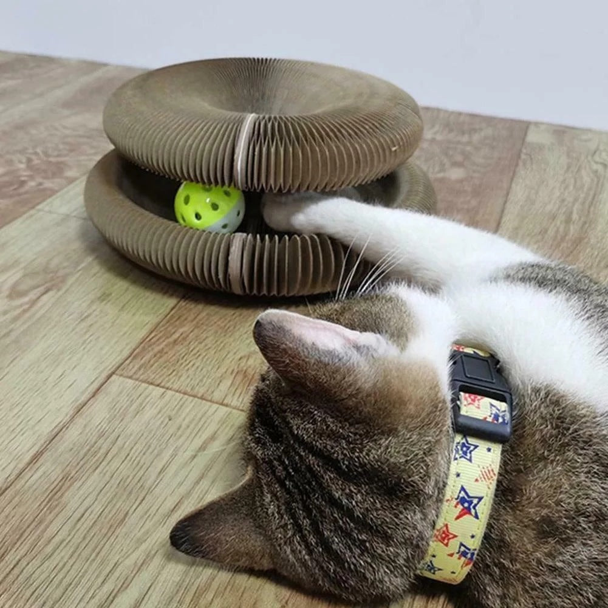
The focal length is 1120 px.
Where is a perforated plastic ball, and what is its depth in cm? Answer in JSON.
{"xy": [209, 207], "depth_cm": 70.4}
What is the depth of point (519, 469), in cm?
52.2
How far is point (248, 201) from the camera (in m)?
0.744
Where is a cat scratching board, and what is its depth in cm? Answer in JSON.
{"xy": [252, 158], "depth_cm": 66.9}
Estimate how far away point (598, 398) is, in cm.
53.3
